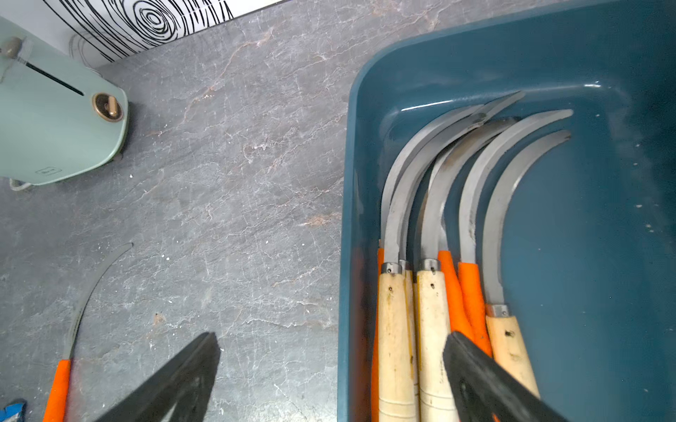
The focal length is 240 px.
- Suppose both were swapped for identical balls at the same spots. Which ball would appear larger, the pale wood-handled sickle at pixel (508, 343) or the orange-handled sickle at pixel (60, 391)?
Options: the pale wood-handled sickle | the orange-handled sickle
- the pale wood-handled sickle
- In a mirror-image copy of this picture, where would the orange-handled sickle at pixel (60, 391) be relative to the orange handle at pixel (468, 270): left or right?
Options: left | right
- right
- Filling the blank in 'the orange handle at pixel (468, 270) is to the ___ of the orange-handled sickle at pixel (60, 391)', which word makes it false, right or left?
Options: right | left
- left
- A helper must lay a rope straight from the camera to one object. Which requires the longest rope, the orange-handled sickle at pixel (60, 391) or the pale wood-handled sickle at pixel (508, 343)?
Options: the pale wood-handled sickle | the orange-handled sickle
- the orange-handled sickle
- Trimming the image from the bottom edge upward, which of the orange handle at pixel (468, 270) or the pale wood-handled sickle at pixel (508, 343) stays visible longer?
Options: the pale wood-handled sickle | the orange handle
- the orange handle
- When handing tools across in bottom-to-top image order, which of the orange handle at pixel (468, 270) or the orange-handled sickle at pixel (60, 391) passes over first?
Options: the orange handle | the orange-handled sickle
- the orange-handled sickle
